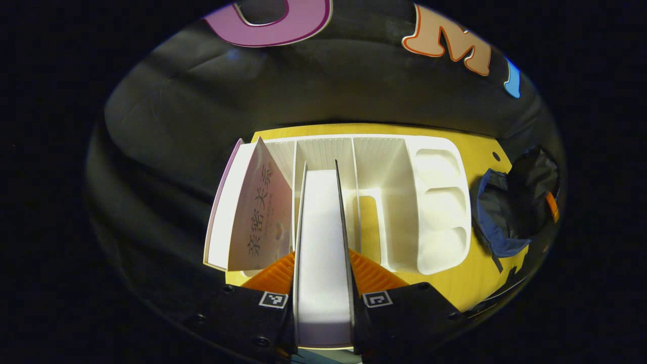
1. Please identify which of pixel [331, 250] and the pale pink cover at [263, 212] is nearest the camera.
Pixel [331, 250] is in front.
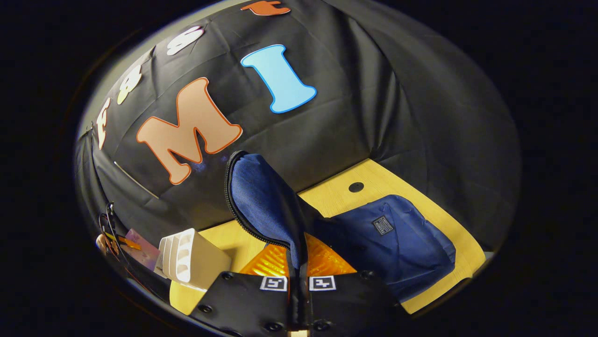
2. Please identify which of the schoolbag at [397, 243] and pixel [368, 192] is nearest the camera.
The schoolbag at [397, 243] is in front.
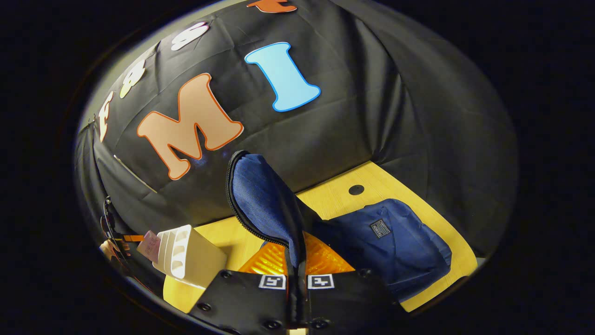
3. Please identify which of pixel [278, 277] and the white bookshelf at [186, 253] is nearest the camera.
Pixel [278, 277] is in front.
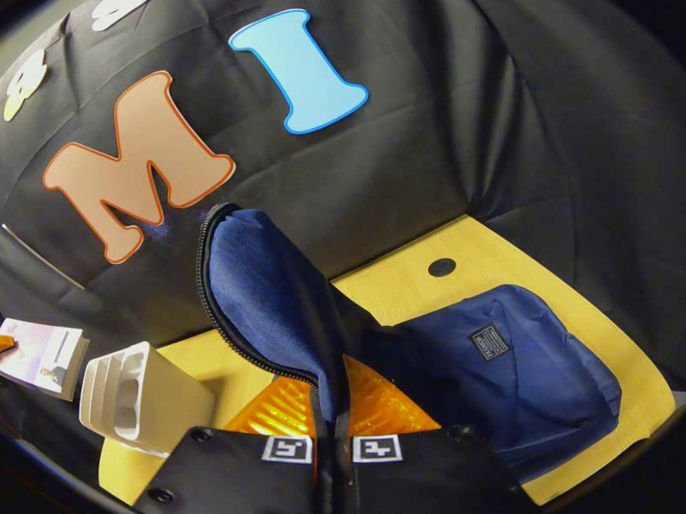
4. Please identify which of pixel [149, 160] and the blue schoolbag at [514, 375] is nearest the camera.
The blue schoolbag at [514, 375] is in front.
